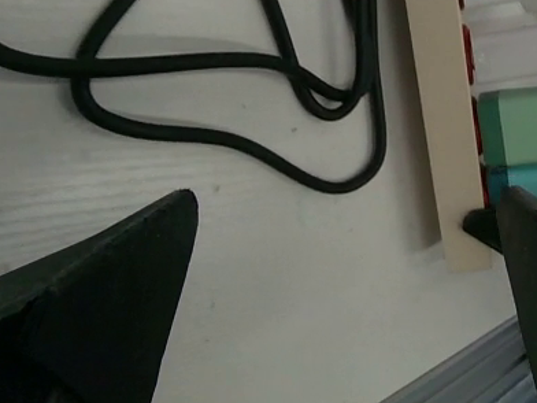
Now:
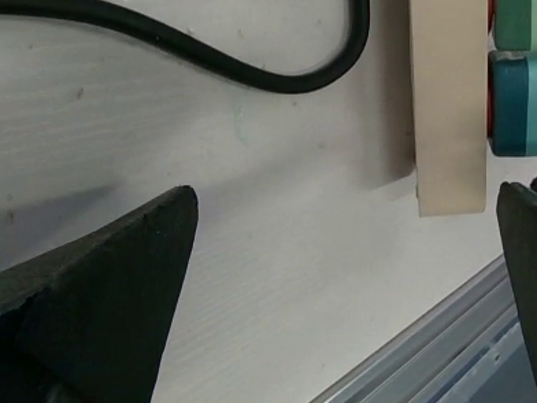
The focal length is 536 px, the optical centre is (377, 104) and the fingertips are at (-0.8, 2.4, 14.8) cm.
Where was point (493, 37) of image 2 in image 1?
[483, 157]
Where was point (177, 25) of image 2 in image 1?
[270, 148]
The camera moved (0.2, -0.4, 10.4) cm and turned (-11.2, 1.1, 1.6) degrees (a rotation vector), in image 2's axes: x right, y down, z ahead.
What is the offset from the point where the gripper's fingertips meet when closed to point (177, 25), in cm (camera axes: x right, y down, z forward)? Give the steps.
Match in image 1: (270, 148)
Lens distortion: small
Corrected for the turn = (270, 148) rotated by (11.2, -1.1, -1.6) degrees = (259, 46)
Disparity in x = 259 - 177 = 82 px
Pixels from centre = 259 - 377 = -118 px
Depth = (focal length * move right - pixels from centre * move ahead) / disparity = (536 * 0.2 - (-118) * 10.4) / 82 = (107.2 - (-1227.2)) / 82 = 1334.4 / 82 = 16.3 cm
Right of the camera = (x - centre x) * depth / focal length = (177 - 377) * 16.3 / 536 = -6.1 cm
Down from the camera = (y - centre y) * depth / focal length = (25 - 104) * 16.3 / 536 = -2.4 cm
Offset = (right, down, depth) - fingertips = (-6.1, -2.4, 16.3) - (-0.8, 2.4, 14.8) = (-5.3, -4.8, 1.5) cm
If I closed now, would that point be between the fingertips? no
